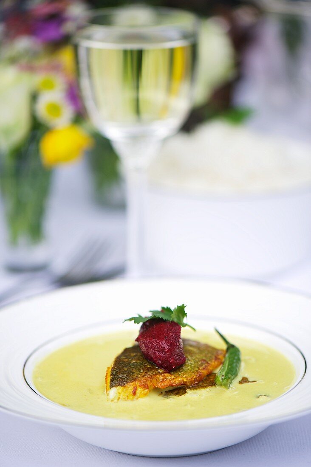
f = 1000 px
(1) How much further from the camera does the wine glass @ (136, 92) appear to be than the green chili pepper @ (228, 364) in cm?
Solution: about 19.5 cm
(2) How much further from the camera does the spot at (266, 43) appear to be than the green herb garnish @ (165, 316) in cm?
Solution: about 53.4 cm
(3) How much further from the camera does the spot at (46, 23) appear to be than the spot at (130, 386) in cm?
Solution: about 27.4 cm
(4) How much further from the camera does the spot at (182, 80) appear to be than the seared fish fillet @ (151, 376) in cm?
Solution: about 23.4 cm
